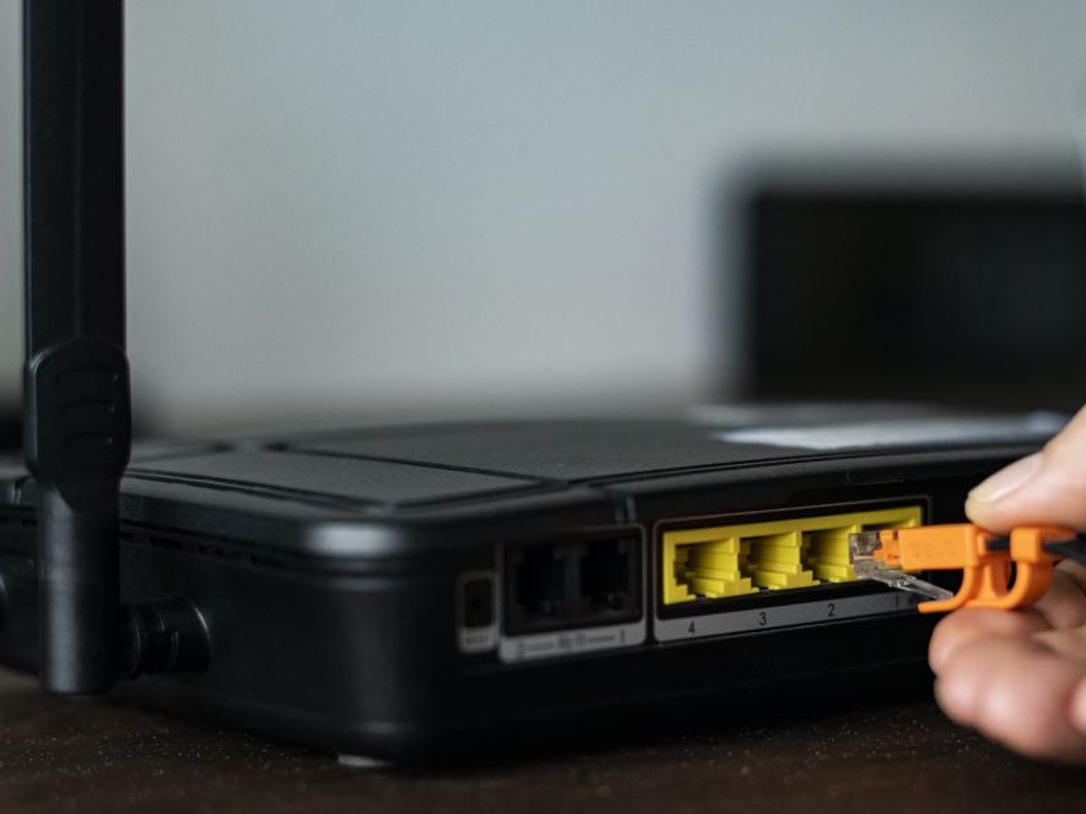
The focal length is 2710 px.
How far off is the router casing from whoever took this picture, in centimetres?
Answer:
~47.0 cm
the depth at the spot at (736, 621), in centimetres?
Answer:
~50.0 cm
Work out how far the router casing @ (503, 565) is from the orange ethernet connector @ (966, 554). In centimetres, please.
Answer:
~8.9 cm
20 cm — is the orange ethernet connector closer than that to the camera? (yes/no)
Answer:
no
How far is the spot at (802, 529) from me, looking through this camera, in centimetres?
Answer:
~50.9 cm
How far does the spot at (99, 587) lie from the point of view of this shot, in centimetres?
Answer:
~48.7 cm
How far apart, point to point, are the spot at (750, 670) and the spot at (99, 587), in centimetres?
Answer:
~12.0 cm
